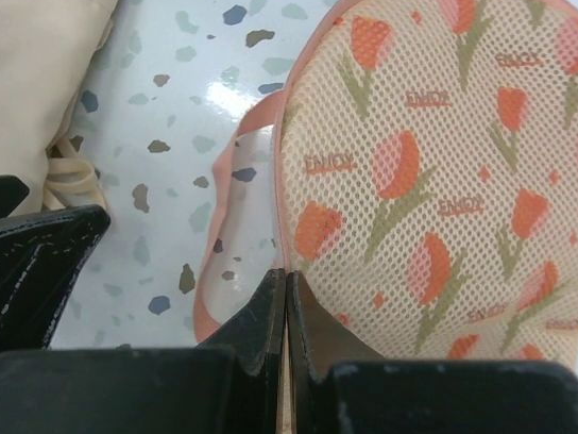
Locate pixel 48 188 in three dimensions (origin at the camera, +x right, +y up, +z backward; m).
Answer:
(-0.155, 0.018, -0.268)

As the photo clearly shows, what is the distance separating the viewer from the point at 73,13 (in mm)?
249

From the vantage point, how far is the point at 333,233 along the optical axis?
15.9 centimetres

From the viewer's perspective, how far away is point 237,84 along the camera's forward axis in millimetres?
272

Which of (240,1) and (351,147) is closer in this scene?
(351,147)

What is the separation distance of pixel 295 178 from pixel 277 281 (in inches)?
1.78

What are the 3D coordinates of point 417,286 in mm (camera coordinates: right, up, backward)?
(54, -29, -174)

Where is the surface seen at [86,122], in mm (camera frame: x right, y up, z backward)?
(-138, 64, -286)

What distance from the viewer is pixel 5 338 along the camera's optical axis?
6.17 inches

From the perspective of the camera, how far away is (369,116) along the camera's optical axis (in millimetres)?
173

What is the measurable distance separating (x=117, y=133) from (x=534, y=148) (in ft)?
0.814

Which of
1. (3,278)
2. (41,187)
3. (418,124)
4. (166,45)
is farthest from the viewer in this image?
(166,45)

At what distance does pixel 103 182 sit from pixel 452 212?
22.3cm

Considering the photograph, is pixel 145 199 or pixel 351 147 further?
pixel 145 199

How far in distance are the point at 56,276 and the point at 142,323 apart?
11.2cm

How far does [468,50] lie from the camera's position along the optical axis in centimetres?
19.1

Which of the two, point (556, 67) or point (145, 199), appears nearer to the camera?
point (556, 67)

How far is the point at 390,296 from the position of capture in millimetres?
169

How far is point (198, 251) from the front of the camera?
0.898 feet

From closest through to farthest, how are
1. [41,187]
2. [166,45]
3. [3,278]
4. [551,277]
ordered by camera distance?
1. [3,278]
2. [551,277]
3. [41,187]
4. [166,45]

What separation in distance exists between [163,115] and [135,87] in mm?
27

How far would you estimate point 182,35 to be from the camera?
278mm

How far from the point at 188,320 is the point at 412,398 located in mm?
259
